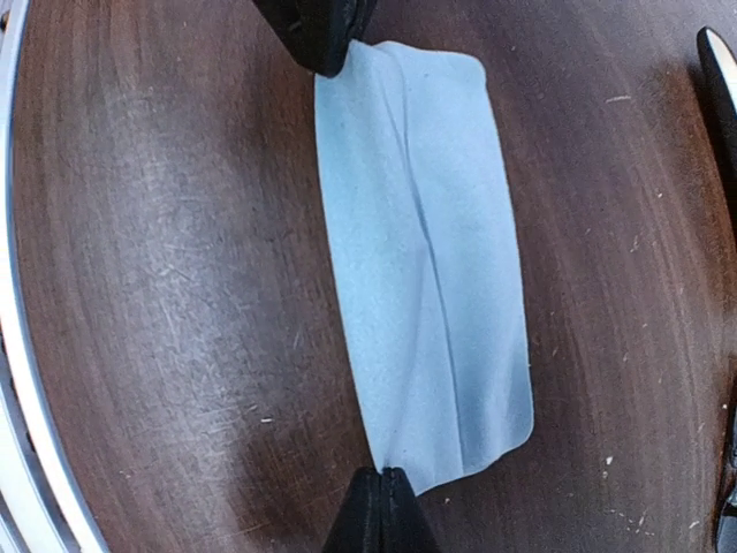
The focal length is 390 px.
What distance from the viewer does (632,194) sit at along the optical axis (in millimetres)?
132

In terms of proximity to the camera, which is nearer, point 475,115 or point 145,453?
point 145,453

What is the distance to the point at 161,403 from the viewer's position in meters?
0.099

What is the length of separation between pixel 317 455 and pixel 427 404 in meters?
0.036

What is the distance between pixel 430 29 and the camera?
0.123 meters

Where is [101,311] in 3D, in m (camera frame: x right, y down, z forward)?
(-0.082, 0.011, 0.098)

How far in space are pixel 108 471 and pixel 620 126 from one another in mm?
230

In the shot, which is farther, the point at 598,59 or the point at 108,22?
the point at 598,59

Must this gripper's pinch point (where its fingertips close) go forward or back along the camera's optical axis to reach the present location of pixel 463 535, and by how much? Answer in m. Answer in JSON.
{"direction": "forward", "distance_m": 0.018}

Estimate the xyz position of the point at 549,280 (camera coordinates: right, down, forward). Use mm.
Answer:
(59, 2, 122)

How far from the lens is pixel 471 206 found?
11.5 cm

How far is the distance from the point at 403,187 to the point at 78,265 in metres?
0.103

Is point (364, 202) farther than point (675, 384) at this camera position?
No

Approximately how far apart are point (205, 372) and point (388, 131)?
8.6 centimetres

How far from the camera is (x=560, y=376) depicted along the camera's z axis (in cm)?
12.0

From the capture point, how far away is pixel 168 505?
0.315ft

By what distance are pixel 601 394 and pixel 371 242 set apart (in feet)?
0.333

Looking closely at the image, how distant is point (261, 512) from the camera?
0.101 m

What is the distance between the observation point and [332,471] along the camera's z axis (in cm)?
10.6

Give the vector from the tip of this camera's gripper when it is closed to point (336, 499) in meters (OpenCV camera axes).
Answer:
(-0.013, 0.014, 0.013)

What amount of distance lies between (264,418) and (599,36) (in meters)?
0.208

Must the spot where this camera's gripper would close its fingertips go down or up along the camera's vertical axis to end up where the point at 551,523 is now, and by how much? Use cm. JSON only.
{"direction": "down", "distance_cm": 4.0}

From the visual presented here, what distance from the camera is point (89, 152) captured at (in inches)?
3.94

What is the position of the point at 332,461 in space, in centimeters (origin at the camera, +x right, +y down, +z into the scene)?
(-1.2, 5.5, 10.6)

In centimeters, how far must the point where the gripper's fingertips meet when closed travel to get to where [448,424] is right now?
2.8
